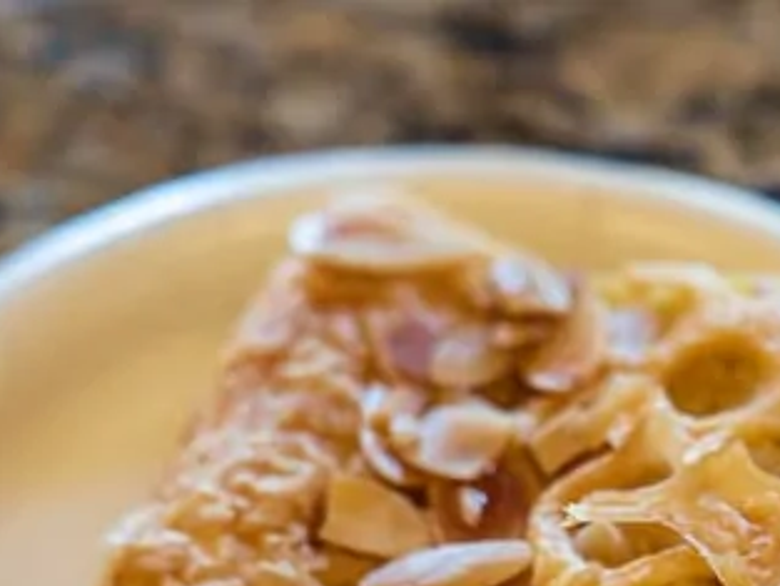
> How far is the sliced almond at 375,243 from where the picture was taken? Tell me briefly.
0.415 m, roughly.
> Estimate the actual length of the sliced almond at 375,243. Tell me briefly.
That's around 0.024 m.
